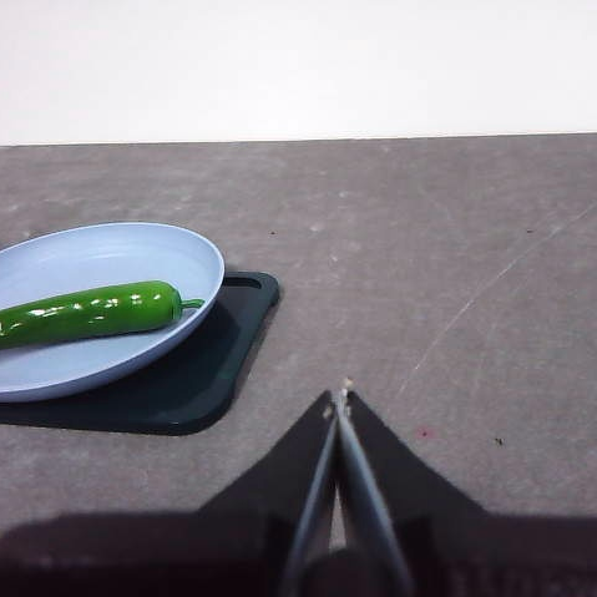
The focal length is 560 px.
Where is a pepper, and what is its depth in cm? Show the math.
Pixel: (148, 304)
Edge pixels: (60, 295), (67, 341)
Span in the image = √((67 − 60)² + (341 − 295)²) = 47 px
True span ≈ 2.9 cm
Distance = focal length × true span ÷ span in the image = 560 × 2.9 ÷ 47 = 34.6 cm
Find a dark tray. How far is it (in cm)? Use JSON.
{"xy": [182, 393], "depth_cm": 32.6}
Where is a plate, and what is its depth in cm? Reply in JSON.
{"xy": [71, 261], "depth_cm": 45.3}
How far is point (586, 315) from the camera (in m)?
0.380
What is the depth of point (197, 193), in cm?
61.3
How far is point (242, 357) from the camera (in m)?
0.346
